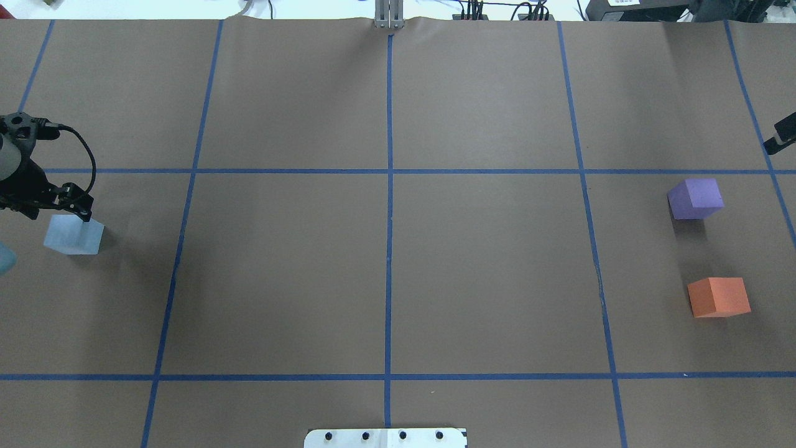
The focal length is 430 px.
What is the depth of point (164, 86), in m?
0.973
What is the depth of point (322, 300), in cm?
80.5
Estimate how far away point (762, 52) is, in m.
1.026
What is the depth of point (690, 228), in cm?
86.2
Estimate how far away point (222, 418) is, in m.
0.731
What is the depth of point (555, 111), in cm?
96.2
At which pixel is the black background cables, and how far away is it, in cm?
(475, 7), 113.1 cm
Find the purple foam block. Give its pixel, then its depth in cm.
(694, 198), 81.8 cm
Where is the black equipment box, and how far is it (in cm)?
(739, 10), 114.9 cm
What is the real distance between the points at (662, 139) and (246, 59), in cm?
93.6
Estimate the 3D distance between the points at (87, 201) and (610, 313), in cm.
94.7
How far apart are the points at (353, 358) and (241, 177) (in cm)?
42.9
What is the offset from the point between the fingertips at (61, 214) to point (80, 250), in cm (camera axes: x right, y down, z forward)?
2.3, 6.5, 1.7
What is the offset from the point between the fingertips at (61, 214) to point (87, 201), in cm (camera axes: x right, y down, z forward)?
7.7, -2.3, -4.0
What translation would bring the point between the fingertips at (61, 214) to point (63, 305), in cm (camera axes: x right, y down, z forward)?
-0.1, 16.5, 0.6
